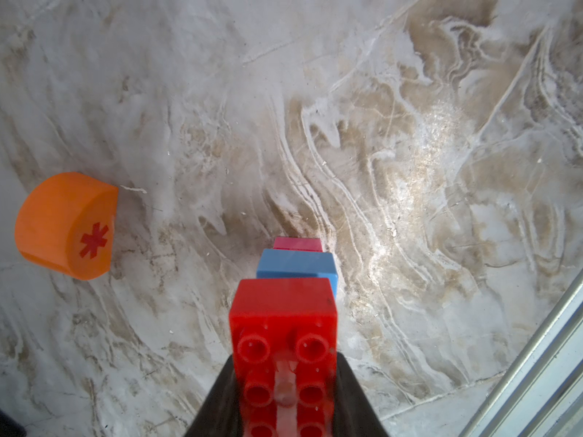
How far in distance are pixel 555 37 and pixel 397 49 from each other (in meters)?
0.08

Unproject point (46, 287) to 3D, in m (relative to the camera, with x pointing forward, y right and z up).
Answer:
(0.193, -0.198, -0.052)

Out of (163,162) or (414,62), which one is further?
(163,162)

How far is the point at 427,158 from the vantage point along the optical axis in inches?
6.07

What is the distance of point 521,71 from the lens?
0.461 feet

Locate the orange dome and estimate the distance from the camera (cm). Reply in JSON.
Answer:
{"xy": [66, 227], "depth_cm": 14.0}

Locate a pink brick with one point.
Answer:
[297,244]

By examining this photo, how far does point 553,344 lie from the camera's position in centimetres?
18.5

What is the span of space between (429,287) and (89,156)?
0.25m

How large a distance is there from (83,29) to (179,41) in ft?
0.19

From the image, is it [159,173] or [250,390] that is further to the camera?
[159,173]

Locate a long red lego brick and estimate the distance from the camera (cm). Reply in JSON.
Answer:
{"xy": [282, 314], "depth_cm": 6.8}

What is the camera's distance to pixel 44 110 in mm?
157

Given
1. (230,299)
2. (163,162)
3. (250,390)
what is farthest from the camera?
(230,299)

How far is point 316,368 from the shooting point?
2.80 inches

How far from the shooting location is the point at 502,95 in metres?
0.14

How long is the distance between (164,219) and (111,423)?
0.21 metres

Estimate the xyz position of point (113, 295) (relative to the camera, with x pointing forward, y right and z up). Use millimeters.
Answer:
(191, -142, -58)

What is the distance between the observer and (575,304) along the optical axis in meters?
0.17

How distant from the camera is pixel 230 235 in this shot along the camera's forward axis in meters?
0.17
